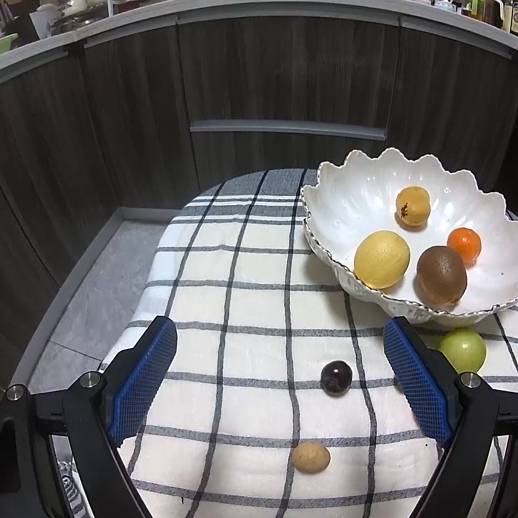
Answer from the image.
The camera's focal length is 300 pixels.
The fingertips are 13.1 cm off the work surface.
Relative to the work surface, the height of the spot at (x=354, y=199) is 2.6 cm.
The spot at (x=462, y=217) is 2.8 cm above the work surface.
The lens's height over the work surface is 24.3 cm.
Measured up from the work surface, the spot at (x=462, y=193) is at 5.2 cm.
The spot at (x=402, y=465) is 0.0 cm above the work surface.
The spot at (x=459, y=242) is 4.1 cm above the work surface.
